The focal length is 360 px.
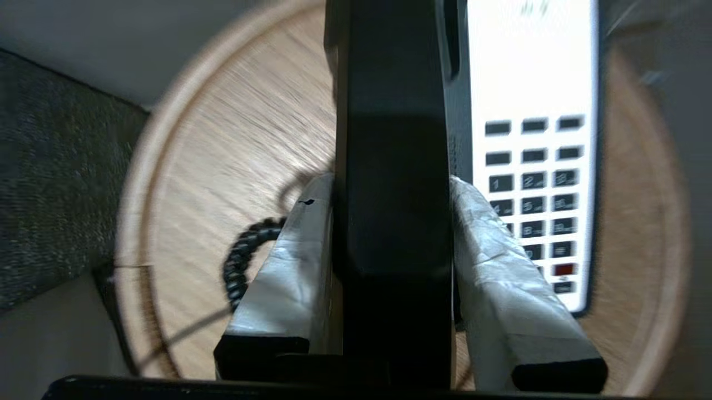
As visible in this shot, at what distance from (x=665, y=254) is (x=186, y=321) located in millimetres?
352

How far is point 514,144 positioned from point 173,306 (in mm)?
246

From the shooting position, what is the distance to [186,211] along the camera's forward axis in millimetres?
243

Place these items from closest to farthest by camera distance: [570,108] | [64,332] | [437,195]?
[437,195]
[570,108]
[64,332]

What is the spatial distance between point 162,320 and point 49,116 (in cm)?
34.5

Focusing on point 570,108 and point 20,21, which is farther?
point 20,21

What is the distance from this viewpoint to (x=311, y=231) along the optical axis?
105mm

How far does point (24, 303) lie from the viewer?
33.2cm

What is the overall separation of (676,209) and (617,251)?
0.05 metres

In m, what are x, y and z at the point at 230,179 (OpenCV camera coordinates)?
(-0.086, -0.016, 0.244)

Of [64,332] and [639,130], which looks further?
[64,332]

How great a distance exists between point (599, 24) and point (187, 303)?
306 mm

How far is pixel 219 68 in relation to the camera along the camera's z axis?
0.769ft

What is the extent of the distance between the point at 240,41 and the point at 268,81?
0.03 m

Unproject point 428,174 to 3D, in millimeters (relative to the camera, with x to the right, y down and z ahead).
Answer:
(23, -9, 116)

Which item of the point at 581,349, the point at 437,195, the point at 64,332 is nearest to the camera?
the point at 581,349

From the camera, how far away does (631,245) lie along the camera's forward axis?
27.3 centimetres

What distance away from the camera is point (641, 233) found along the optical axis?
27.1 centimetres

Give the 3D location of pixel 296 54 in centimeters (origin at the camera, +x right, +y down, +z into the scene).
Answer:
(-4.0, -9.8, 23.7)

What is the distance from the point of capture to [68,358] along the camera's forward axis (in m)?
0.41

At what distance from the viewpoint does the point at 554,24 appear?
19.7 cm

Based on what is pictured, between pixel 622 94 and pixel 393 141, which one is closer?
pixel 393 141

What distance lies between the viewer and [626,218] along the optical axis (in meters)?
0.27
